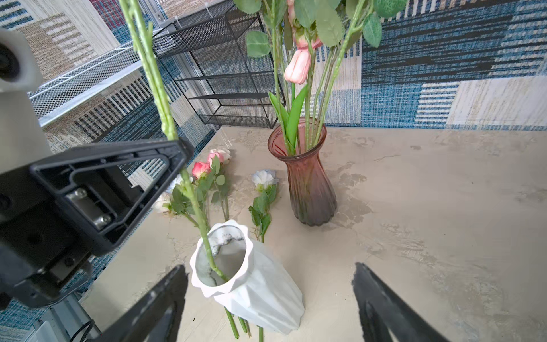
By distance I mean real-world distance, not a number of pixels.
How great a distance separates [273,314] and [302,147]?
0.246 metres

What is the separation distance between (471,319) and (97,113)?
3.024 ft

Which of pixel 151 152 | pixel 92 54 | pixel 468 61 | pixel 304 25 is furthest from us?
pixel 92 54

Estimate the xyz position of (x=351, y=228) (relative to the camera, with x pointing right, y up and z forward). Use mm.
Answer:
(173, -119, 410)

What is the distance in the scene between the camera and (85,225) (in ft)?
0.403

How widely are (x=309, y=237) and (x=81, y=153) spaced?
400 mm

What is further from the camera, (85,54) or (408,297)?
(85,54)

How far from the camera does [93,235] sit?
12.6cm

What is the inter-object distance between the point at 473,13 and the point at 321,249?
0.519 metres

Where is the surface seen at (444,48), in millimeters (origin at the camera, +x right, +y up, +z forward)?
(377, 245, 418)

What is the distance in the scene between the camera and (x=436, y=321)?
285 millimetres

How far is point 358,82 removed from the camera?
54.3 cm

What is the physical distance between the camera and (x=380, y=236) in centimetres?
38.3

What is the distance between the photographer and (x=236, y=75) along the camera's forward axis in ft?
2.216

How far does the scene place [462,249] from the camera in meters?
0.329

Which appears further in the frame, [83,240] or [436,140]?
[436,140]

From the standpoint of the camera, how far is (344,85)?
566 millimetres
